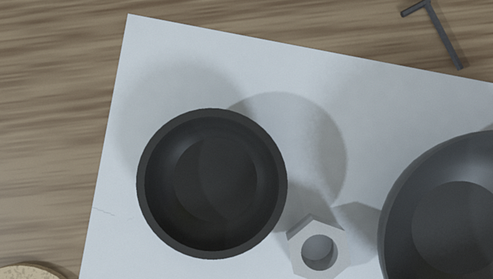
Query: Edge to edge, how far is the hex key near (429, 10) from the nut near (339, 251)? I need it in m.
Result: 0.112
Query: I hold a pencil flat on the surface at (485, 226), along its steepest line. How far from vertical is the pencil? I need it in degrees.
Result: 90
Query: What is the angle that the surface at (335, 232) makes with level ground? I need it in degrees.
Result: 0
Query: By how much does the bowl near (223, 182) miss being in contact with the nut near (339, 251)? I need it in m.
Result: 0.012
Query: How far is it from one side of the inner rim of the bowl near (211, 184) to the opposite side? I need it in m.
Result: 0.073
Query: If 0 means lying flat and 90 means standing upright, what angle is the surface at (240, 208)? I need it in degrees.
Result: 1
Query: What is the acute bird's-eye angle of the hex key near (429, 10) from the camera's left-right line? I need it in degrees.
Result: 62
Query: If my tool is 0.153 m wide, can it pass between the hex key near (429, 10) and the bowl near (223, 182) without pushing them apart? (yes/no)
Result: No
